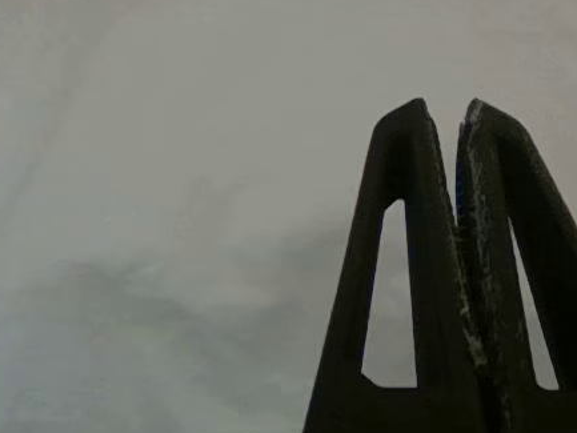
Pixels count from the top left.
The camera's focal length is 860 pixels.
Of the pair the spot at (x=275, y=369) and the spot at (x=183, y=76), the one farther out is the spot at (x=183, y=76).
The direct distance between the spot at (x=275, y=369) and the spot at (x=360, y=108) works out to 11.1 centimetres.
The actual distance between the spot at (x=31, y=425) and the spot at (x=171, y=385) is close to 5.7 centimetres.
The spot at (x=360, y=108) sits 35.9 centimetres from the camera.
